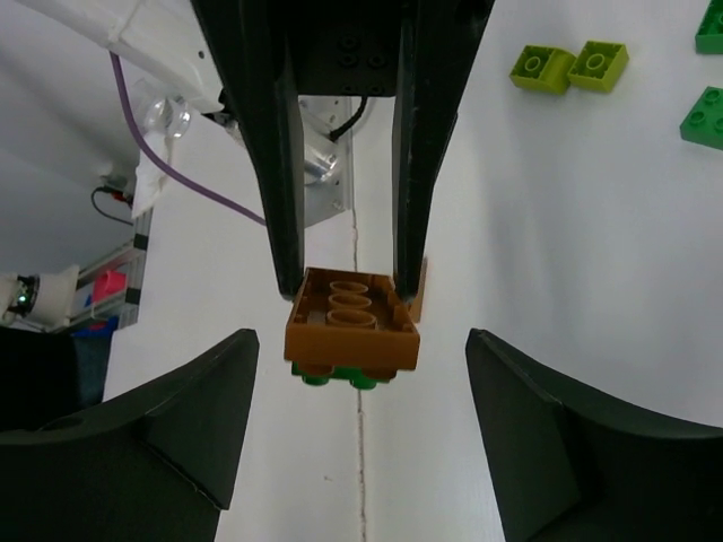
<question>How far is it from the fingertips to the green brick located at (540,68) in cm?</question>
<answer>34.8</answer>
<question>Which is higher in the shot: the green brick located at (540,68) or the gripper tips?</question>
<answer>the green brick located at (540,68)</answer>
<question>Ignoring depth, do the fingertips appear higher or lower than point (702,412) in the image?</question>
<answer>higher</answer>
